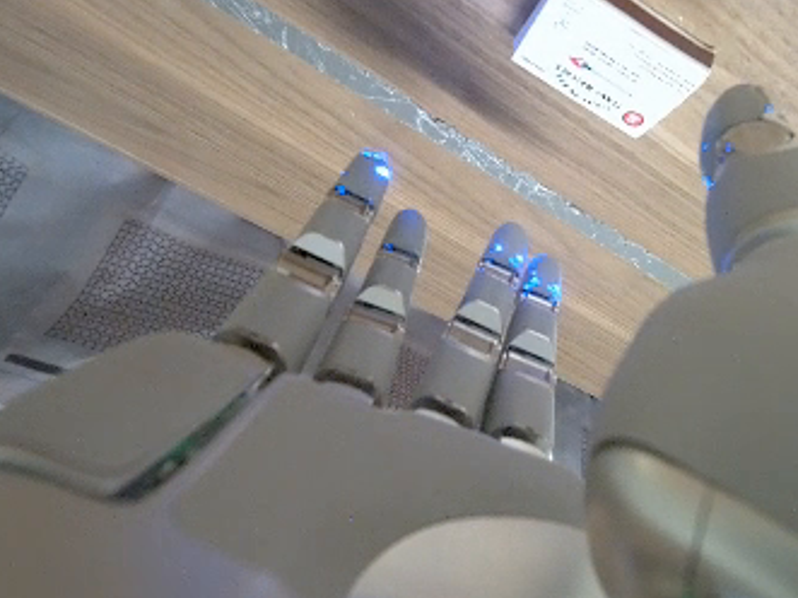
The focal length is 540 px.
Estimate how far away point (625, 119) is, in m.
0.19
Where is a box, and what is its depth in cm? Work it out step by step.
Pixel: (601, 49)
Opposite edges: (539, 5), (681, 100)
Span in pixels = sqrt((681 - 539)^2 + (100 - 5)^2) = 171 px
Actual span ≈ 5.3 cm
Depth = focal length * actual span / span in pixels = 540 * 5.3 / 171 = 16.7 cm
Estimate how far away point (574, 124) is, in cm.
21.8
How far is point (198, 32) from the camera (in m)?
0.25
